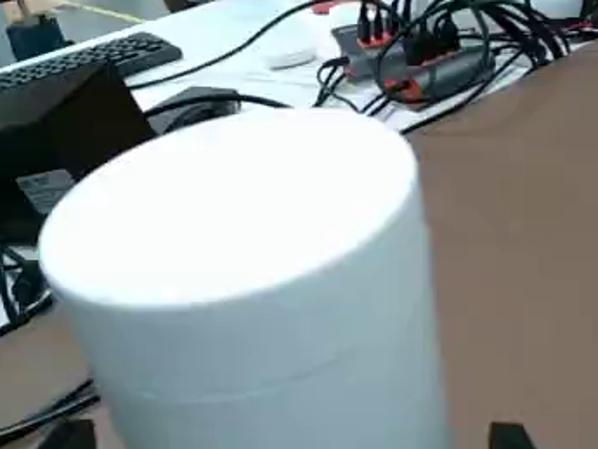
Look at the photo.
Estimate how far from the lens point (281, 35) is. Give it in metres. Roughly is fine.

0.88

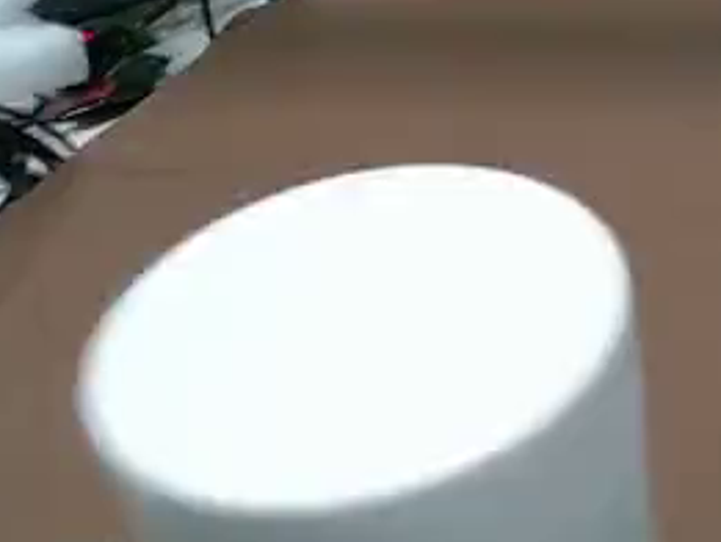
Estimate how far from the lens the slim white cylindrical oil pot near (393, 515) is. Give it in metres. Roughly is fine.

0.10

